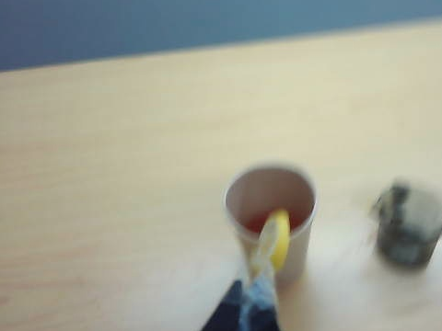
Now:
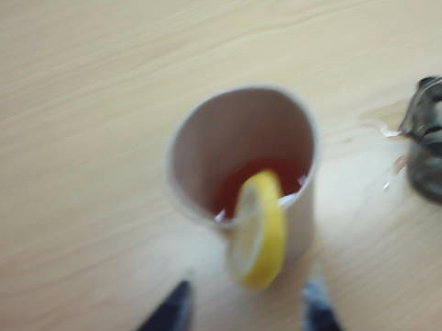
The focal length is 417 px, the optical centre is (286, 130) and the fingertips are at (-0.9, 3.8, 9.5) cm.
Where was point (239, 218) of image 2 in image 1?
[262, 236]
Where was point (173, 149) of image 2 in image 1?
[230, 191]
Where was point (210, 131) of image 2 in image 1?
[250, 187]
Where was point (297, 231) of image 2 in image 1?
[294, 258]
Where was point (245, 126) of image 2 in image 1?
[272, 187]
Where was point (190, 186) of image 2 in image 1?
[235, 214]
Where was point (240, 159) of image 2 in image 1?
[265, 207]
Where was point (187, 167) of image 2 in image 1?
[234, 204]
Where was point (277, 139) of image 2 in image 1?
[291, 199]
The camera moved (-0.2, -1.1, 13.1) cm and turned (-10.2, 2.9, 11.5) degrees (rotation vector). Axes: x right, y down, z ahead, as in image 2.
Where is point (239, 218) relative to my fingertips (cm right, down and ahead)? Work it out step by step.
Same point in image 1: (262, 236)
Lens distortion: small
Corrected for the turn = (262, 236) rotated by (10.2, -2.9, -11.5) degrees = (256, 165)
Shift in y = 165 - 218 = -53 px
Pixels from centre = 165 - 130 = 35 px
Depth = (focal length * move down - pixels from centre * move ahead) / shift = (417 * (-1.1) - 35 * 13.1) / (-53) = (-458.7 - 458.5) / (-53) = -917.2 / (-53) = 17.3 cm
Right of the camera = (x - centre x) * depth / focal length = (239 - 286) * 17.3 / 417 = -1.9 cm
Down from the camera = (y - centre y) * depth / focal length = (218 - 130) * 17.3 / 417 = 3.7 cm
Offset = (right, down, depth) - fingertips = (-1.9, 3.7, 17.3) - (-0.9, 3.8, 9.5) = (-1.0, -0.1, 7.8) cm
Between the fingers? no
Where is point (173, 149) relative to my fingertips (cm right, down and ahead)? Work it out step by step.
Same point in image 1: (230, 191)
Lens distortion: small
Corrected for the turn = (230, 191) rotated by (10.2, -2.9, -11.5) degrees = (215, 129)
Shift in x = 215 - 173 = 42 px
Pixels from centre = 215 - 286 = -71 px
Depth = (focal length * move right - pixels from centre * move ahead) / shift = (417 * (-0.2) - (-71) * 13.1) / 42 = (-83.4 - (-930.1)) / 42 = 846.7 / 42 = 20.2 cm
Right of the camera = (x - centre x) * depth / focal length = (173 - 286) * 20.2 / 417 = -5.5 cm
Down from the camera = (y - centre y) * depth / focal length = (149 - 130) * 20.2 / 417 = 0.9 cm
Offset = (right, down, depth) - fingertips = (-5.5, 0.9, 20.2) - (-0.9, 3.8, 9.5) = (-4.6, -2.9, 10.7) cm
Between the fingers? no
